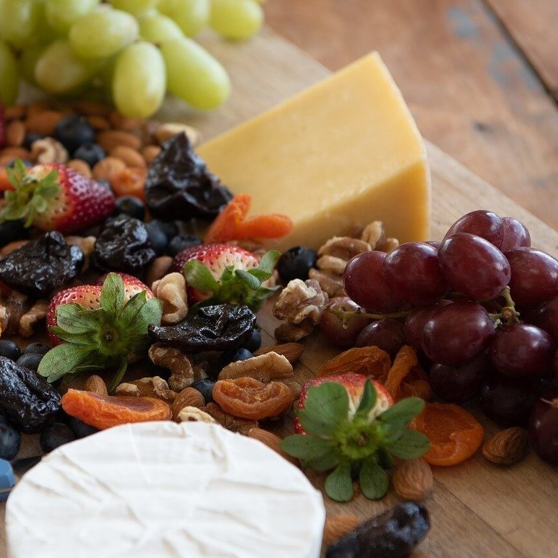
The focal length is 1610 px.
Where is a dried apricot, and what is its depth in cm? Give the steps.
Pixel: (112, 409)
Edge pixels: (59, 403), (171, 413)
Span in the image = √((171 - 59)² + (413 - 403)²) = 112 px
True span ≈ 4.1 cm
Depth = focal length × true span / span in the image = 1610 × 4.1 / 112 = 58.9 cm
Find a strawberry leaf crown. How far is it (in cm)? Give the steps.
Pixel: (354, 439)
Edge pixels: (282, 440), (428, 444)
Span in the image = √((428 - 282)² + (444 - 440)²) = 146 px
True span ≈ 5.1 cm
Depth = focal length × true span / span in the image = 1610 × 5.1 / 146 = 56.2 cm
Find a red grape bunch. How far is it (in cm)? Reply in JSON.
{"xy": [528, 342], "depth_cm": 57.0}
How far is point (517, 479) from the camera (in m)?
0.58
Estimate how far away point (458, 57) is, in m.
0.89
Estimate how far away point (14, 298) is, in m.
0.66
